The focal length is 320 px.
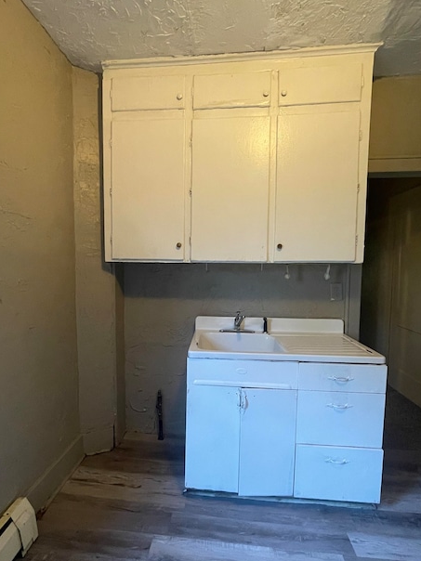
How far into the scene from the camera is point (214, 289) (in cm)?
232

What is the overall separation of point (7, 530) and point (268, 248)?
1.79 m

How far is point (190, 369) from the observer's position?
5.58 feet

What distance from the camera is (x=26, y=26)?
4.90 feet

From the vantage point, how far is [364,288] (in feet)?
13.6

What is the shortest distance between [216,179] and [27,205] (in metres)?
0.99

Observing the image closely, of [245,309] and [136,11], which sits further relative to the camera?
[245,309]

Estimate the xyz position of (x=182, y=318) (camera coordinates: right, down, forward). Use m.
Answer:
(-0.21, 0.27, 2.34)

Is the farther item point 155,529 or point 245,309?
point 245,309

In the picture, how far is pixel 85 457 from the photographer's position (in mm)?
2077

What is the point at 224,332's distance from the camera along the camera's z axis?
2.17m

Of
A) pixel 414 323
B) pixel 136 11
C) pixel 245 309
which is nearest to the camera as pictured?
pixel 136 11

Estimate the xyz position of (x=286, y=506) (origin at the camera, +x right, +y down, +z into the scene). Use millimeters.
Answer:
(402, 1203, 1712)

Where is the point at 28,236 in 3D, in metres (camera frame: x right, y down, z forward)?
(-0.88, -0.21, 1.54)

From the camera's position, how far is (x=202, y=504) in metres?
1.69

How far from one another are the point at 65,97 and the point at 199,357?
66.3 inches

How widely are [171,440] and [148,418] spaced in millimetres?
237

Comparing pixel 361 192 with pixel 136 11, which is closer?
pixel 136 11

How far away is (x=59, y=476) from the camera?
70.0 inches

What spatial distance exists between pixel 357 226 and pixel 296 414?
107 centimetres

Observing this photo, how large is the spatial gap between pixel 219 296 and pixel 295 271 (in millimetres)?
551

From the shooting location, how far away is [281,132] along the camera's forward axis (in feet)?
5.95

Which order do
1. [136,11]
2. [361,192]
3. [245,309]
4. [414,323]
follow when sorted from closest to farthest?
[136,11]
[361,192]
[245,309]
[414,323]
